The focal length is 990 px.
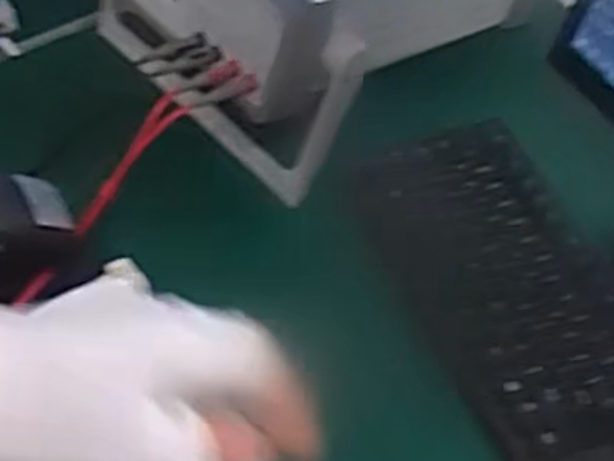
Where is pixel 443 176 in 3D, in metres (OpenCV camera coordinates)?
(0.112, -0.044, 0.805)

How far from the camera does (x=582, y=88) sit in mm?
800

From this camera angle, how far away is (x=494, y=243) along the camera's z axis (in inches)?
30.14

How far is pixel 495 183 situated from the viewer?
79.7cm

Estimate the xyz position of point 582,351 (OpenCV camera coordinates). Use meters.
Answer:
(0.197, 0.087, 0.707)

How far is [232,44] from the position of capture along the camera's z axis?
73.2 centimetres

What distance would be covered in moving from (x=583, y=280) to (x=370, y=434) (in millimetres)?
210

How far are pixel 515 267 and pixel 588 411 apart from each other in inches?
4.93

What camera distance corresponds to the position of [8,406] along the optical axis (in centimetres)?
34.5

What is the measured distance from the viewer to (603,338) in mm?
713

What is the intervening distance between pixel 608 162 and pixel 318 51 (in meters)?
0.269

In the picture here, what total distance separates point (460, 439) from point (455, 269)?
0.459 feet

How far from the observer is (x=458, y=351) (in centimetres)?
71.0

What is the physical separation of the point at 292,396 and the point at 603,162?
51.0 centimetres

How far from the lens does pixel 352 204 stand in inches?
30.98

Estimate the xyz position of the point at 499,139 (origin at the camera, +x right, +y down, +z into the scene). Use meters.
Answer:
(0.159, -0.075, 0.817)

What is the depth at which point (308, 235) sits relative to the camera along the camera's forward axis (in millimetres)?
760
